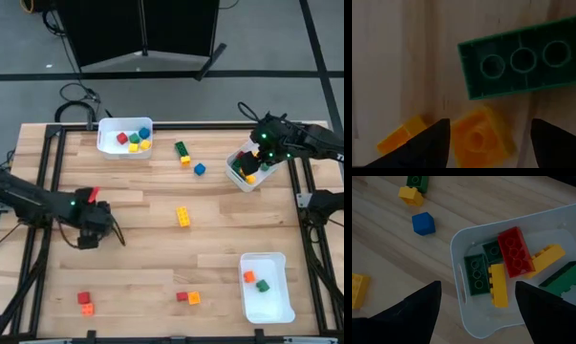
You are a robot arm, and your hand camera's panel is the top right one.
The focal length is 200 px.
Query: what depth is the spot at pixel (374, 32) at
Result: approximately 14.6 centimetres
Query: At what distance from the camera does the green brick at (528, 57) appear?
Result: approximately 9.8 centimetres
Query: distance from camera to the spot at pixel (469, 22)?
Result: approximately 12.5 centimetres
